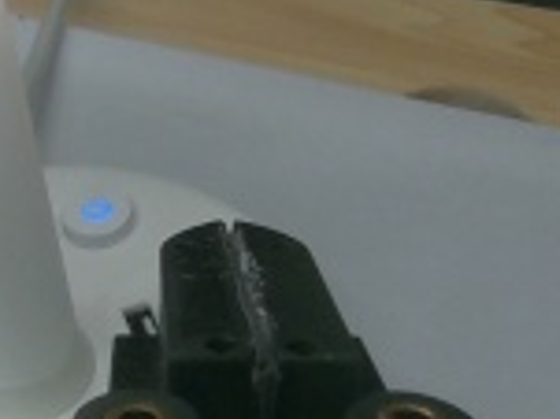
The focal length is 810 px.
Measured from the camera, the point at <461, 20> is 33cm away.
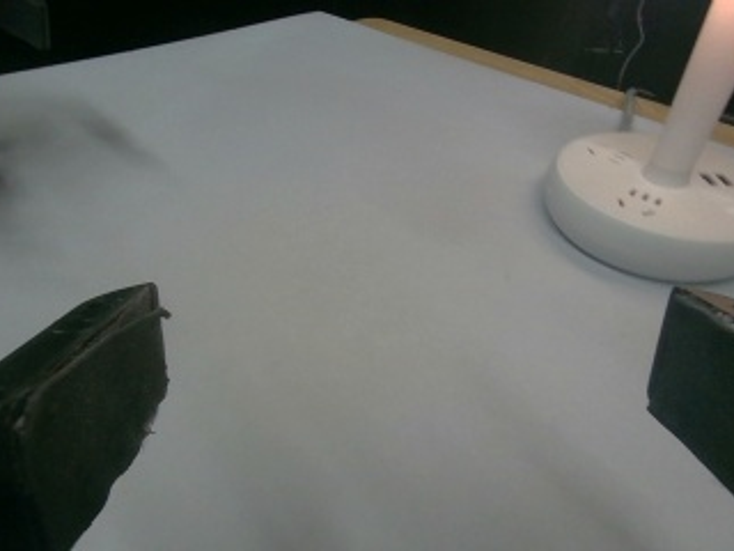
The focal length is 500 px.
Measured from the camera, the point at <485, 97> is 43cm away.
